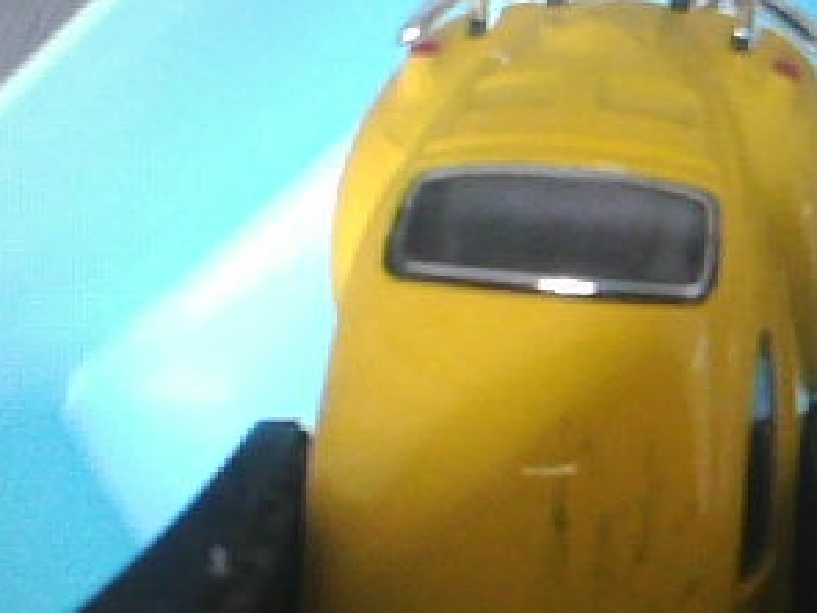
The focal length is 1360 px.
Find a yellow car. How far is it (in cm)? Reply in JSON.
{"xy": [594, 222], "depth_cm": 10.7}
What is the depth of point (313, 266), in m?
0.36
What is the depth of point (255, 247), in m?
0.36
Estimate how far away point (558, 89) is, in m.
0.12
